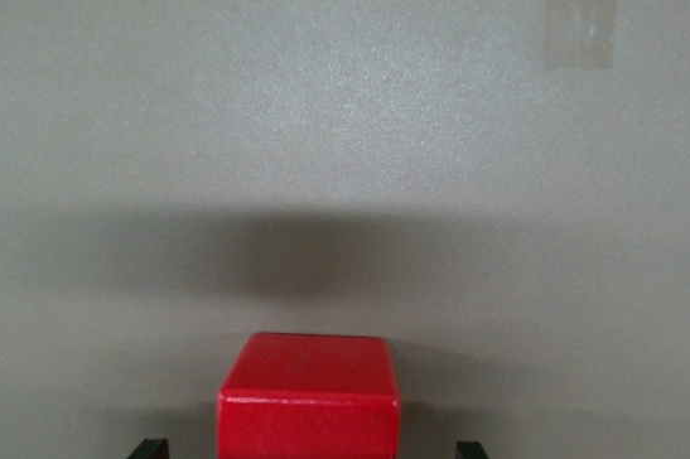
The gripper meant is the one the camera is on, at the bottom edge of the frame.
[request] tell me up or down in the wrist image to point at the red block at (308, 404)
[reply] Up
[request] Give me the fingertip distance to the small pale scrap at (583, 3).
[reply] 171 mm
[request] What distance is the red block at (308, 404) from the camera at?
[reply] 131 mm
